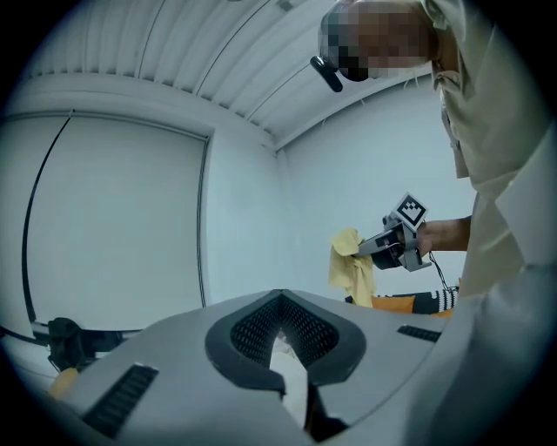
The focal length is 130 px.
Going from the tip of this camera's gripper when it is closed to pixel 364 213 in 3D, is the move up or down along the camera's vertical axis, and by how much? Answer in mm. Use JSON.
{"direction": "up", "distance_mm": 148}

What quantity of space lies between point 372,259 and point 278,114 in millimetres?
2023

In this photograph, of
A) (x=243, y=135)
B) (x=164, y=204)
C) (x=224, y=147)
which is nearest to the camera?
(x=164, y=204)

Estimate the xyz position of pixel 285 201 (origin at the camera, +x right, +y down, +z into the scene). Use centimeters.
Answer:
(10.1, -30.9, 185.8)

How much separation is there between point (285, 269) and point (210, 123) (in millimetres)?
1988

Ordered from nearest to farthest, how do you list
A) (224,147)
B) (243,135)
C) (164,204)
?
(164,204), (224,147), (243,135)

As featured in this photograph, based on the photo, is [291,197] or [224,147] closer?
[224,147]

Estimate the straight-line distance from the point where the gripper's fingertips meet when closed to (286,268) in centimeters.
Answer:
160.9

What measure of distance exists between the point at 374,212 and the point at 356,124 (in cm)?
109.2

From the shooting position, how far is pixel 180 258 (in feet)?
3.245

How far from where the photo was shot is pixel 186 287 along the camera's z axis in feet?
3.162

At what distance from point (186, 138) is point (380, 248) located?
75.40 inches

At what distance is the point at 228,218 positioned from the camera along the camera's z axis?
122.6 cm

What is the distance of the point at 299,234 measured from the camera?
1.703 meters

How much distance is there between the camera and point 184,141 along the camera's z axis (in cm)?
116.2

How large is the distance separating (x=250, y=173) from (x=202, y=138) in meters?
0.771

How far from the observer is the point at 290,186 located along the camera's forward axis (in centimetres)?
185.5

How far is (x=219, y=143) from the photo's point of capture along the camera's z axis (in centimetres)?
130.0

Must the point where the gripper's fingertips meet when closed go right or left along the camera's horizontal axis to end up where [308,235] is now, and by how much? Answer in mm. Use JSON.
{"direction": "right", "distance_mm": 364}

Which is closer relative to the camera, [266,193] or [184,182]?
[184,182]

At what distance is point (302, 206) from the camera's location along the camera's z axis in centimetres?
170.6

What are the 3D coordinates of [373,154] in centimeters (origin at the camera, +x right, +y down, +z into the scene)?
(99.9, -72.4, 111.3)

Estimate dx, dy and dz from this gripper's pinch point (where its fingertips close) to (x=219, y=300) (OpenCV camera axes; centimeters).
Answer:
(-51.5, 60.8, 87.1)

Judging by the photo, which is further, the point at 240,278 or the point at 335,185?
the point at 335,185

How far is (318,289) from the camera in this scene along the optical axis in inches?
57.57

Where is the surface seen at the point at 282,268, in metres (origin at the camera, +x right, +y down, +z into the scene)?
(0.045, 0.564, 1.575)

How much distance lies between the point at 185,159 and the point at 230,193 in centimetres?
64.4
